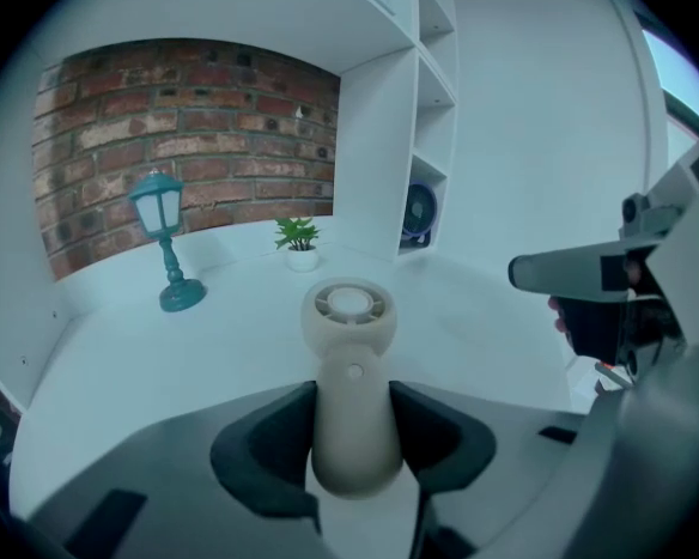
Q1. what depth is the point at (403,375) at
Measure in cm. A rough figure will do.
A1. Estimated at 15 cm.

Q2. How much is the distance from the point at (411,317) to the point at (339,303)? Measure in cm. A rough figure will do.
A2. I get 15 cm.

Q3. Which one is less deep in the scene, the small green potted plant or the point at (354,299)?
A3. The point at (354,299), it seems.

